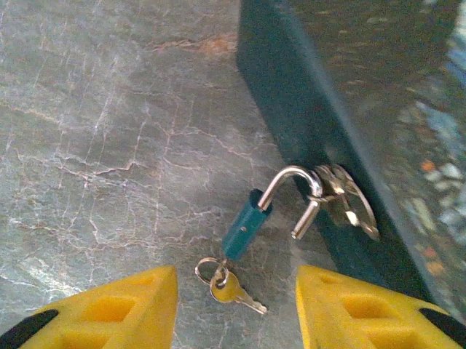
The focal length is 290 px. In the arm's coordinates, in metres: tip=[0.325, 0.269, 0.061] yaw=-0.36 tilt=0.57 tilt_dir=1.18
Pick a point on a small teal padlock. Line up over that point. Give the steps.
Small teal padlock: pixel (243, 230)
Spot straight below the gripper: (235, 262)
Offset right in the picture ≈ 0.003 m
Offset up in the picture ≈ 0.014 m
Picture right, in the arm's axes = (cos(yaw), sin(yaw)) = (cos(-0.36), sin(-0.36)) = (0.936, -0.352)
Picture up, in the arm's axes = (-sin(yaw), cos(yaw)) = (0.352, 0.936)
Move = offset right × picture right + offset up × picture up = 0.003 × (0.936, -0.352) + 0.014 × (0.352, 0.936) = (0.008, 0.012) m
New position = tip + move = (0.325, 0.269) + (0.008, 0.012) = (0.333, 0.281) m
Distance to move = √(0.008² + 0.012²) = 0.014 m
Already lined up (within 0.02 m)? 0.014 < 0.02, so yes
